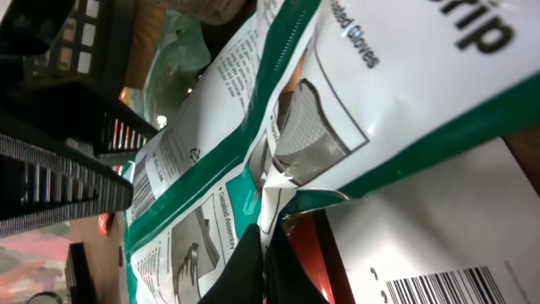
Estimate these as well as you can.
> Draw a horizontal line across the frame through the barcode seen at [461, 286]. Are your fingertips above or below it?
above
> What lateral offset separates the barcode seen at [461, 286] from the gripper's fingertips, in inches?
right by 2.6 in
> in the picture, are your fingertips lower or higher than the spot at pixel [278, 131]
lower
